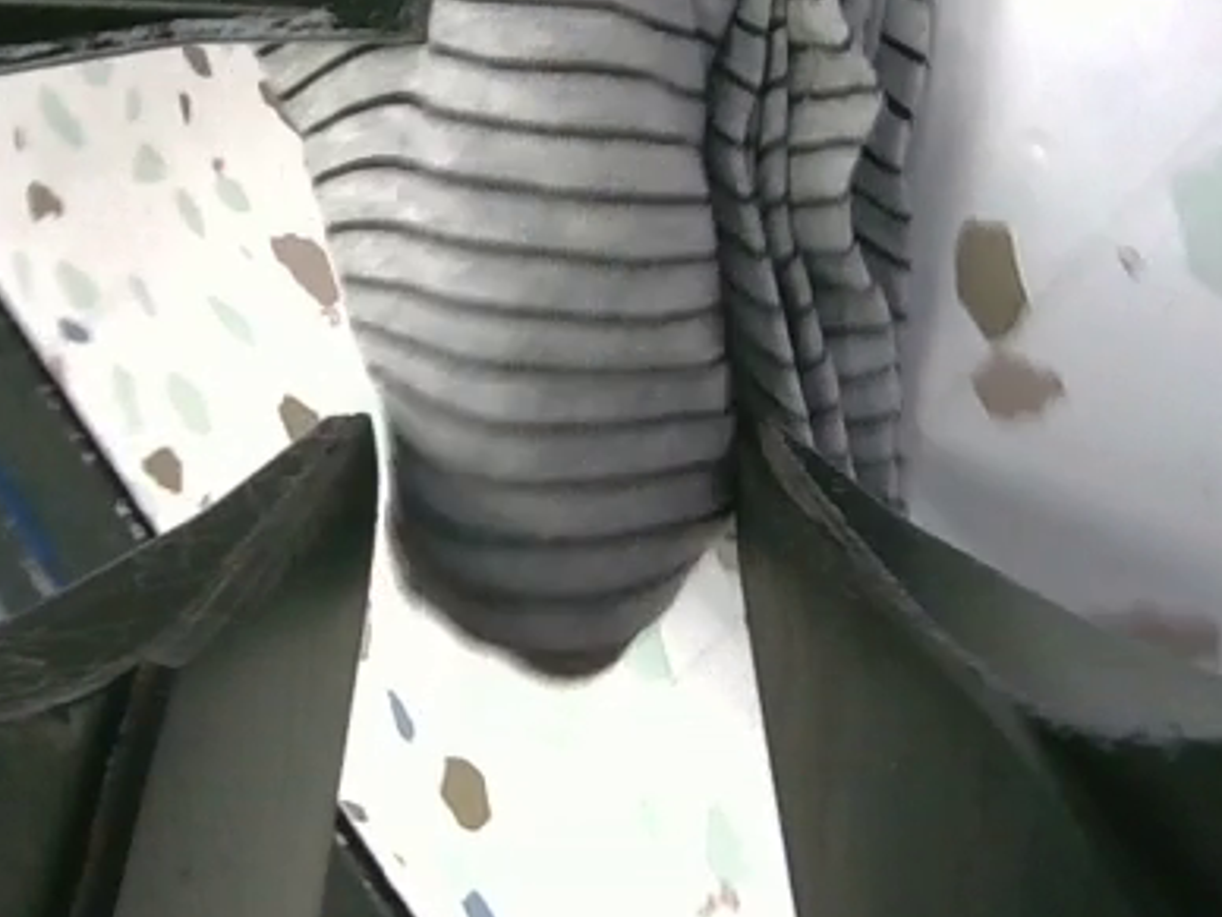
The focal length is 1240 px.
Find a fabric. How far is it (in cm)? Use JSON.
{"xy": [615, 200], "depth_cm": 12.6}
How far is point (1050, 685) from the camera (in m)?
0.070
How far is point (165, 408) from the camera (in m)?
0.293
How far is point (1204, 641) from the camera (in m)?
0.133
